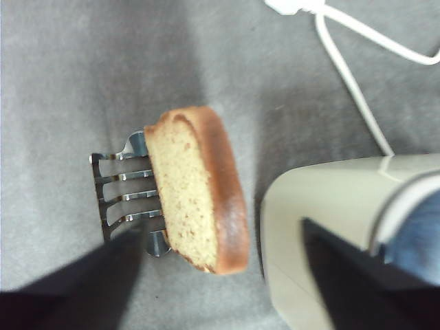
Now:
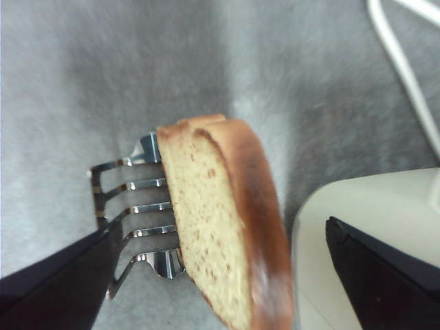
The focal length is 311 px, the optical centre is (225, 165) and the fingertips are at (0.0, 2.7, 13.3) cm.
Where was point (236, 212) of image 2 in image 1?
[204, 168]
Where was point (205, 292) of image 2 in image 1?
[187, 253]
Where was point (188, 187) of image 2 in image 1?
[171, 167]
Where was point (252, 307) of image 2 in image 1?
[218, 236]
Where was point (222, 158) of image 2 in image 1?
[193, 131]
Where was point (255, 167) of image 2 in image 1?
[217, 136]
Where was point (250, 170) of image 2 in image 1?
[213, 138]
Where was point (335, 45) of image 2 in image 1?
[290, 58]
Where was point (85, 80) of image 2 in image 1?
[82, 88]
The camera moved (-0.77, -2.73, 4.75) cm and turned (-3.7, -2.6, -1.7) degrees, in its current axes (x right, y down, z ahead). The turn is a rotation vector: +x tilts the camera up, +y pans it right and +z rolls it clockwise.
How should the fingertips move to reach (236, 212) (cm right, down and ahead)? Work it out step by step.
Same point in image 1: (204, 168)
Lens distortion: small
Without the rotation = (204, 168) rotated by (3.7, 2.6, 1.7) degrees = (218, 147)
Shift in y = 147 - 212 = -65 px
Pixels from centre = 147 - 165 = -18 px
Depth = (focal length * move down - pixels from centre * move ahead) / shift = (311 * (-2.73) - (-18) * 4.75) / (-65) = (-849.03 - (-85.5)) / (-65) = -763.53 / (-65) = 11.7 cm
Right of the camera = (x - centre x) * depth / focal length = (236 - 225) * 11.7 / 311 = 0.4 cm
Down from the camera = (y - centre y) * depth / focal length = (212 - 165) * 11.7 / 311 = 1.8 cm
Offset = (right, down, depth) - fingertips = (0.4, 1.8, 11.7) - (0.0, 2.7, 13.3) = (0.4, -0.9, -1.6) cm
Between the fingers? maybe
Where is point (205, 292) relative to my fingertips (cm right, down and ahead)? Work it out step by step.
Same point in image 1: (187, 253)
Lens distortion: small
Without the rotation = (187, 253) rotated by (3.7, 2.6, 1.7) degrees = (199, 230)
Shift in y = 230 - 292 = -62 px
Pixels from centre = 230 - 165 = 65 px
Depth = (focal length * move down - pixels from centre * move ahead) / shift = (311 * (-2.73) - 65 * 4.75) / (-62) = (-849.03 - 308.75) / (-62) = -1157.78 / (-62) = 18.7 cm
Right of the camera = (x - centre x) * depth / focal length = (205 - 225) * 18.7 / 311 = -1.2 cm
Down from the camera = (y - centre y) * depth / focal length = (292 - 165) * 18.7 / 311 = 7.6 cm
Offset = (right, down, depth) - fingertips = (-1.2, 7.6, 18.7) - (0.0, 2.7, 13.3) = (-1.2, 4.9, 5.4) cm
Between the fingers? no
